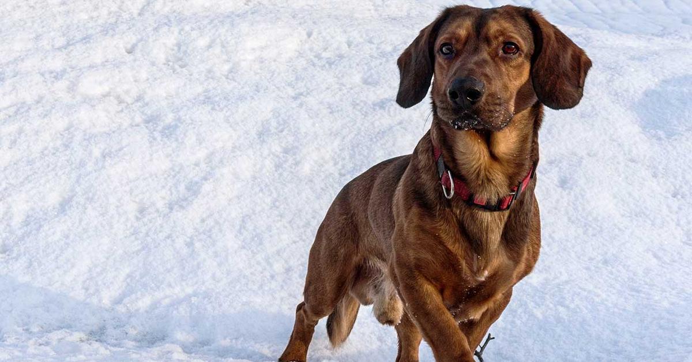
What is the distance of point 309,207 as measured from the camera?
5.91 meters

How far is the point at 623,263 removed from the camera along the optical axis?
17.8ft

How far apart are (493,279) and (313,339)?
1997 mm

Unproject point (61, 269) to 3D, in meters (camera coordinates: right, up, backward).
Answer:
(-2.02, -0.63, -5.12)

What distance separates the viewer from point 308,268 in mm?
4508

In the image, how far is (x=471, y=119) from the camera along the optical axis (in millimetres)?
2971

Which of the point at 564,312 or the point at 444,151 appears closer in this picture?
the point at 444,151

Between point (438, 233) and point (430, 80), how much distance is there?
32.0 inches

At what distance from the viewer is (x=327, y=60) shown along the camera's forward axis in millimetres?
7637

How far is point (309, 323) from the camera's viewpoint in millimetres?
4562

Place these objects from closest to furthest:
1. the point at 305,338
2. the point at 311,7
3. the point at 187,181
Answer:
the point at 305,338 → the point at 187,181 → the point at 311,7

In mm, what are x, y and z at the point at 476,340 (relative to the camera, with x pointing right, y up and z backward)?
(657, -802, -3621)

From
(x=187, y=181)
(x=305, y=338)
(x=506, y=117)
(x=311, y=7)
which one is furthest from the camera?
(x=311, y=7)

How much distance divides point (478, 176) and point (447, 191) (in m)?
0.17

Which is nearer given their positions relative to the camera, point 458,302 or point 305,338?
point 458,302

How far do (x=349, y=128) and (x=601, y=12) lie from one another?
19.0 ft

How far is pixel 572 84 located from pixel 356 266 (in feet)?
5.50

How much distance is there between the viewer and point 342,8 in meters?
8.82

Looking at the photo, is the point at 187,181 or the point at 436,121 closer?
the point at 436,121

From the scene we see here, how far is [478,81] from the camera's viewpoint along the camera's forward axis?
292cm

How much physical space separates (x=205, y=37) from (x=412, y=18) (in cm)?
257

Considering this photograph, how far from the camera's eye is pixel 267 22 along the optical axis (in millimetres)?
8023

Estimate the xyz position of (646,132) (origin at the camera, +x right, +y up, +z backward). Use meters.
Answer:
(2.86, 0.46, -6.86)
